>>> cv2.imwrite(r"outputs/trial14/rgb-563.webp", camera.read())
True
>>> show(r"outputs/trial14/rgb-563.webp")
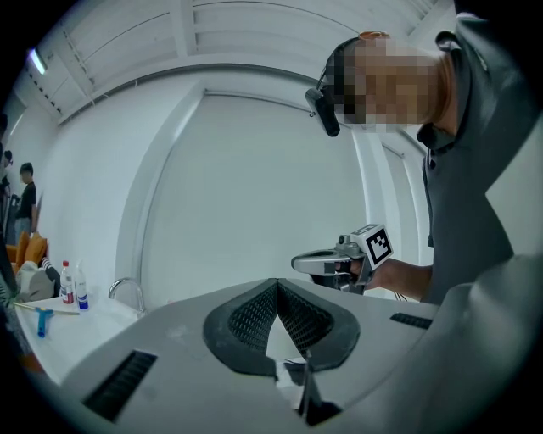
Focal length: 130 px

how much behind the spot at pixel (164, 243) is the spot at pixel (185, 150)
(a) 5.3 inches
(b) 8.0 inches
(a) 5.3 inches
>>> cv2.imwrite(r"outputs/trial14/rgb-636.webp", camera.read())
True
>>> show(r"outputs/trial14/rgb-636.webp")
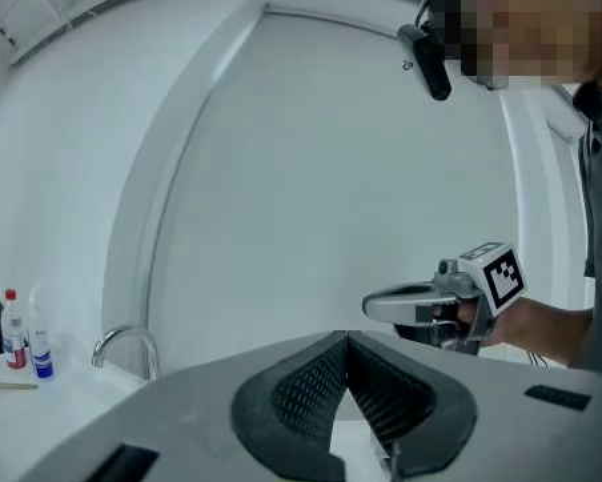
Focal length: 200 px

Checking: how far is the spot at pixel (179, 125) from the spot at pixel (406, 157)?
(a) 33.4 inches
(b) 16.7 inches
(a) 33.4 inches
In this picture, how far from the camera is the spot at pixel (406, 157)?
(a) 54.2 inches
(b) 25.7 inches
(b) 25.7 inches
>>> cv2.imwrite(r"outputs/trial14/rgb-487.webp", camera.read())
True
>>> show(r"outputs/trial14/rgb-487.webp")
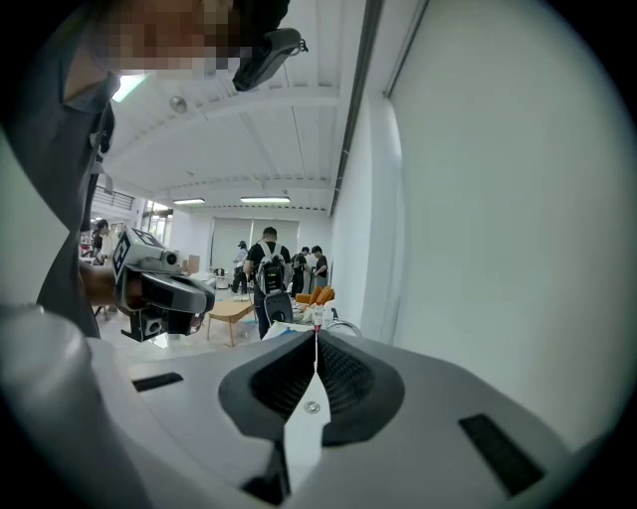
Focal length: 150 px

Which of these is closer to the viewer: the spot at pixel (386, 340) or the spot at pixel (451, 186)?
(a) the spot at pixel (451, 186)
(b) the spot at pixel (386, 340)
(a) the spot at pixel (451, 186)
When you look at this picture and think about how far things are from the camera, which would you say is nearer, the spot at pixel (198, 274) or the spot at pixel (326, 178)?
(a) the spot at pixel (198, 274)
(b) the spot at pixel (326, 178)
(b) the spot at pixel (326, 178)
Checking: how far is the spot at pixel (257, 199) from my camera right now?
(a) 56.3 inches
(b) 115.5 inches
(b) 115.5 inches
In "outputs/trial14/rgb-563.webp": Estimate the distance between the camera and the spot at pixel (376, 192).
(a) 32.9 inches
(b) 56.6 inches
(a) 32.9 inches
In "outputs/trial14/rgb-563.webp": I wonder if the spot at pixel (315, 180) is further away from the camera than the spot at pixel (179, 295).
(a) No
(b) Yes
(b) Yes
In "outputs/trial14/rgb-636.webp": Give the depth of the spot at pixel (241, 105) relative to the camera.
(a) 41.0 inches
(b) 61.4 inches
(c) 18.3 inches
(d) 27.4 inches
(d) 27.4 inches
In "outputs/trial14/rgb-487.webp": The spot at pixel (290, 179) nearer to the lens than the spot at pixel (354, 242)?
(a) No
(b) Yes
(a) No
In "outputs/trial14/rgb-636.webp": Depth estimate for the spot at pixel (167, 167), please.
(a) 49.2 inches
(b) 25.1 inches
(b) 25.1 inches
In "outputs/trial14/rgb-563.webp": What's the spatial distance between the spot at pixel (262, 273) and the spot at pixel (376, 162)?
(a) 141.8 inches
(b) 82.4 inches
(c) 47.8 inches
(c) 47.8 inches
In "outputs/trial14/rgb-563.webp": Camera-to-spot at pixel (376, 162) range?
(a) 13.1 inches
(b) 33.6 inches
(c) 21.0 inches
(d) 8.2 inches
(b) 33.6 inches
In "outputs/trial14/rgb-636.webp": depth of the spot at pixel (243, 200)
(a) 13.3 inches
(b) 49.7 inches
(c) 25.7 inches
(c) 25.7 inches
